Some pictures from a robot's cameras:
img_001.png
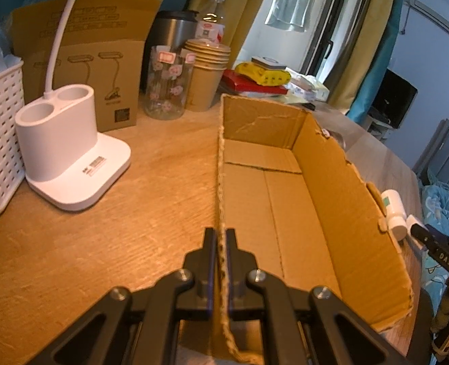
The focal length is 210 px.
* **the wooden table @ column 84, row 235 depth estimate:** 13.2 centimetres.
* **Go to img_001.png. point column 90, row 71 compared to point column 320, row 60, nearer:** Point column 90, row 71.
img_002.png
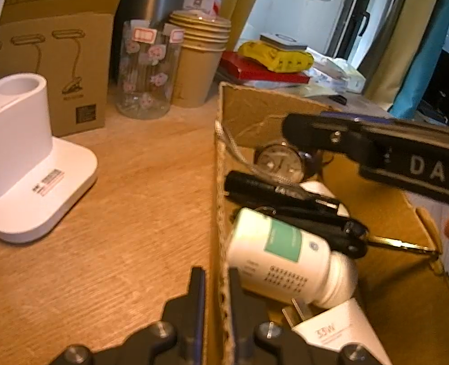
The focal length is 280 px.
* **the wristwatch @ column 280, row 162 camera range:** 22.7 centimetres.
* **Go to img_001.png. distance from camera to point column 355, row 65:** 86.7 centimetres.
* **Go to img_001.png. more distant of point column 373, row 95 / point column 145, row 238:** Point column 373, row 95.
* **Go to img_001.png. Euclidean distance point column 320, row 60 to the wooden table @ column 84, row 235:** 129.6 centimetres.
